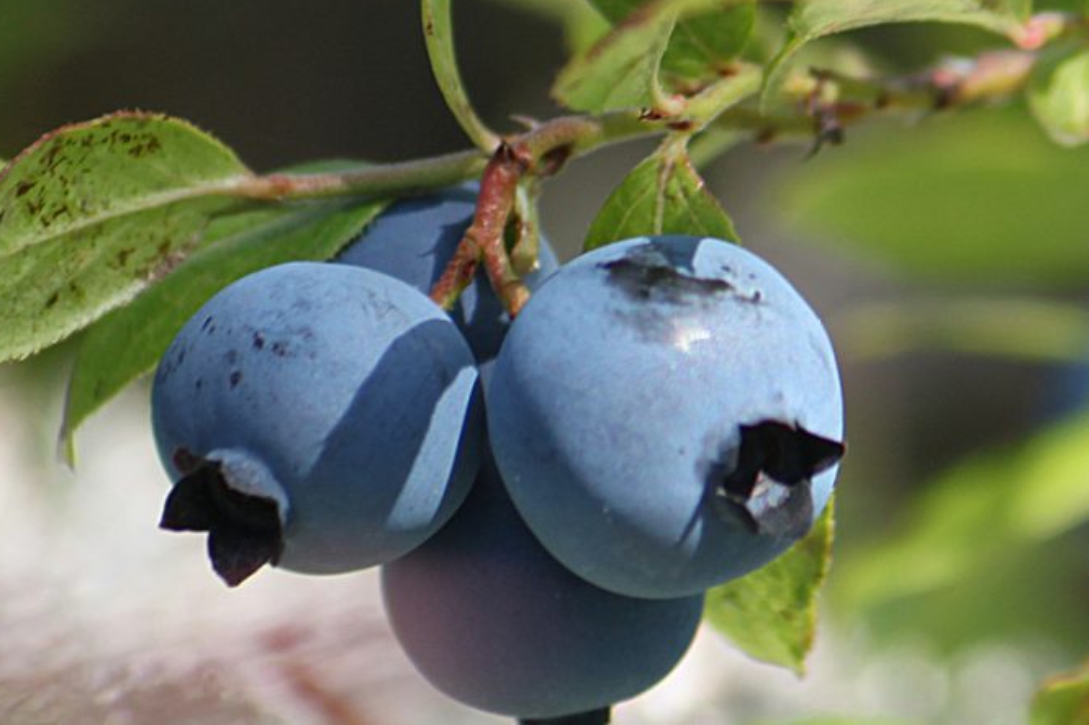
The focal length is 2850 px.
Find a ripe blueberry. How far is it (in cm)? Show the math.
Location: (667, 416)
Edges: (652, 241), (678, 594)
Apparent span = sqrt((678 - 652)**2 + (594 - 241)**2) = 354 px
True span ~ 1.0 cm
Depth = focal length * true span / apparent span = 2850 * 1.0 / 354 = 8.1 cm
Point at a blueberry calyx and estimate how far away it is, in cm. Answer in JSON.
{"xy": [223, 519], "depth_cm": 8.6}
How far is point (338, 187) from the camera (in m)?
0.096
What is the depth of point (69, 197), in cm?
9.0
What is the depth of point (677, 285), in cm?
8.5
